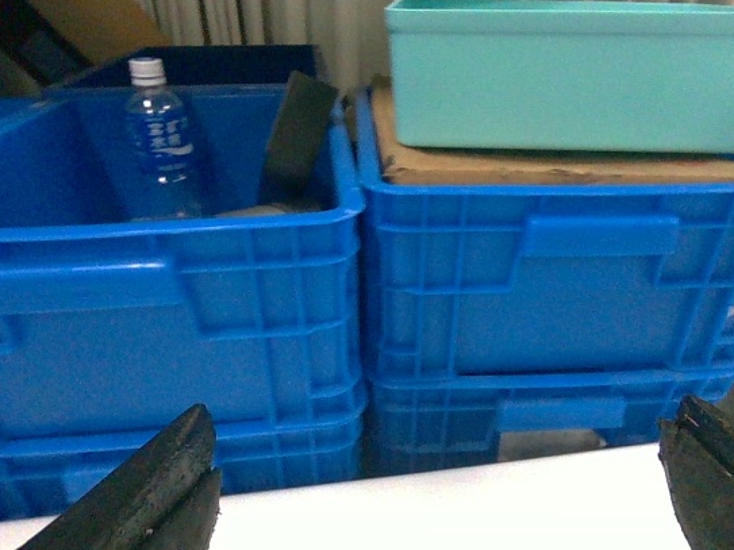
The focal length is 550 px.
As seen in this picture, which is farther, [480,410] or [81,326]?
[480,410]

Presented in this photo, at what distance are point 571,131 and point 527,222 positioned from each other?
0.110 meters

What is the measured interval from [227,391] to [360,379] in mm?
96

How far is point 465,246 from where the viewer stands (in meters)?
0.369

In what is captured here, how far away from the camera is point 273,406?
1.234 ft

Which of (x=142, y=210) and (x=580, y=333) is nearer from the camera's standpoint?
(x=580, y=333)

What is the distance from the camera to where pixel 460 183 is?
15.25 inches

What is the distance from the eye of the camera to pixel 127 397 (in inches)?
14.37

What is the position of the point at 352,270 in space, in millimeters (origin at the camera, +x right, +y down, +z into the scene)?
(-9, -2, 353)

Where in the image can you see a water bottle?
[161, 139]

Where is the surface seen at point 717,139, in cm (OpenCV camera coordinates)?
(27.0, -10.5, 41.1)

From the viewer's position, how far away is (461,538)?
14.12 inches

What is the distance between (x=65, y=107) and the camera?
0.634 meters

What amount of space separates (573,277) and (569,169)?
88 mm

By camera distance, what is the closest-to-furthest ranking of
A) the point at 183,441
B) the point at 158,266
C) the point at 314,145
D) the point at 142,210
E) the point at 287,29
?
the point at 183,441
the point at 158,266
the point at 314,145
the point at 142,210
the point at 287,29

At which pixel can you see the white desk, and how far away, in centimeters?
[439,539], 35.8 centimeters

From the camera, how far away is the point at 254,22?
1.694 metres

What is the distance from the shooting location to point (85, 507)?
74mm

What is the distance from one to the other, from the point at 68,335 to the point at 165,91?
14.01 inches

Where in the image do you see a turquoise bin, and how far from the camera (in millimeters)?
(588, 72), 394 millimeters
